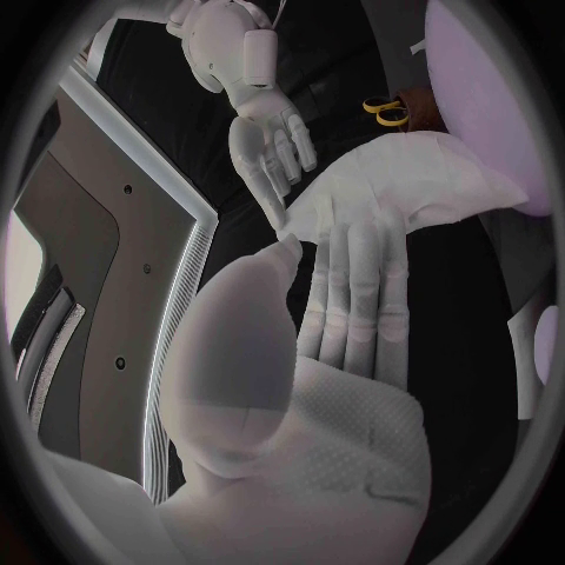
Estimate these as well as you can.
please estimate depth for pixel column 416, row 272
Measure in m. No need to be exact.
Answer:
0.45m
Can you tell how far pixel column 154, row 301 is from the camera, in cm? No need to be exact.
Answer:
103cm
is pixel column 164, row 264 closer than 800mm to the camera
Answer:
no
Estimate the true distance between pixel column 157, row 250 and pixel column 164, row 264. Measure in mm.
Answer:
112mm
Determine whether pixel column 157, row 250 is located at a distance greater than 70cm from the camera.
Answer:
yes
